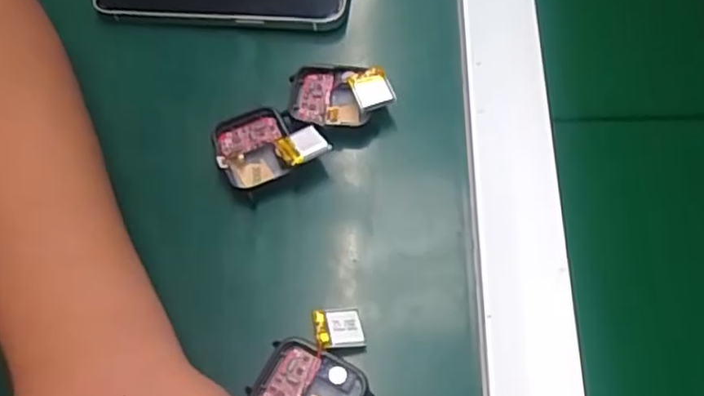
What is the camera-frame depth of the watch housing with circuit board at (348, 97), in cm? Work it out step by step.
Edge pixels: (289, 99), (395, 98)
Actual size parallel to the image plane ≈ 5.4 cm
Apparent size = √((395 − 289)² + (99 − 98)²) = 106 px
Focal length ≈ 630 px
Distance = focal length × actual size ÷ apparent size = 630 × 5.4 ÷ 106 = 32.1 cm
